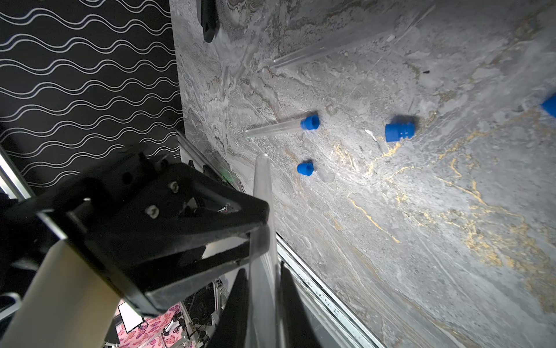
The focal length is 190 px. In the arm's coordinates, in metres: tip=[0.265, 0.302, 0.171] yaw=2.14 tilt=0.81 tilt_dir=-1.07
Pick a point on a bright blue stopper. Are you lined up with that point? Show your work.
Bright blue stopper: pixel (305, 168)
Spot straight below the gripper: (387, 176)
Offset right in the picture ≈ -0.096 m
Offset up in the picture ≈ -0.020 m, after correcting for the viewing angle (in raw pixels, the point is above the landing spot)
Picture right, in the arm's axes = (cos(yaw), sin(yaw)) = (cos(2.14), sin(2.14)) = (-0.539, 0.842)
Picture up, in the arm's axes = (-sin(yaw), cos(yaw)) = (-0.842, -0.539)
Move = offset right * picture right + offset up * picture up = -0.096 * (-0.539, 0.842) + (-0.020) * (-0.842, -0.539) = (0.069, -0.070) m
Goal = tip + move = (0.265, 0.302) + (0.069, -0.070) = (0.334, 0.232) m
Length of the move = sqrt(0.069^2 + (-0.070)^2) = 0.098 m
Lined up (within 0.02 m)? 0.098 >= 0.02, so no
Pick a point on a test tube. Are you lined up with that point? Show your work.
Test tube: pixel (307, 123)
Spot straight below the gripper: (387, 176)
Offset right in the picture ≈ -0.093 m
Offset up in the picture ≈ 0.038 m
Picture right, in the arm's axes = (cos(yaw), sin(yaw)) = (cos(2.14), sin(2.14)) = (-0.539, 0.842)
Picture up, in the arm's axes = (-sin(yaw), cos(yaw)) = (-0.842, -0.539)
Move = offset right * picture right + offset up * picture up = -0.093 * (-0.539, 0.842) + 0.038 * (-0.842, -0.539) = (0.018, -0.099) m
Goal = tip + move = (0.265, 0.302) + (0.018, -0.099) = (0.283, 0.203) m
Length of the move = sqrt(0.018^2 + (-0.099)^2) = 0.101 m
Lined up (within 0.02 m)? 0.101 >= 0.02, so no
